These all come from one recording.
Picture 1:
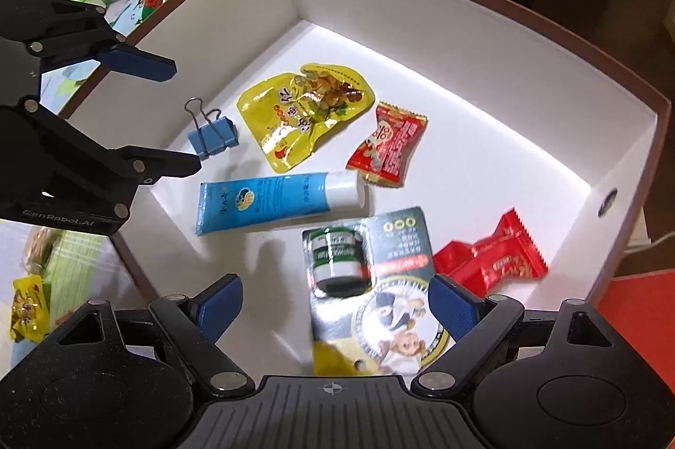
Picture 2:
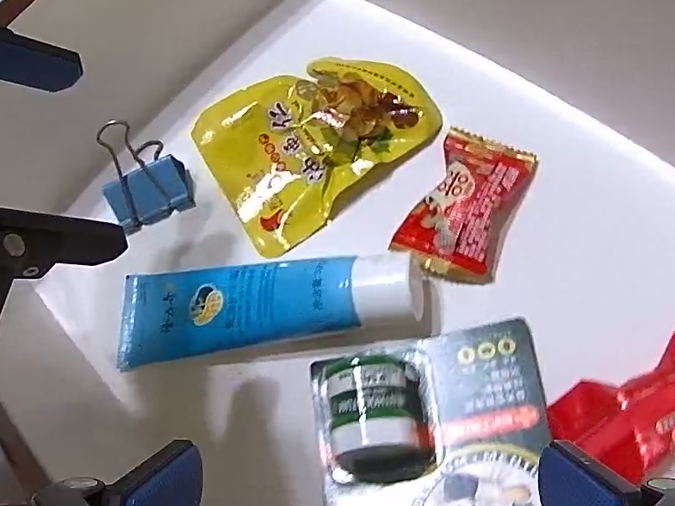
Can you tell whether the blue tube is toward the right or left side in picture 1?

Left

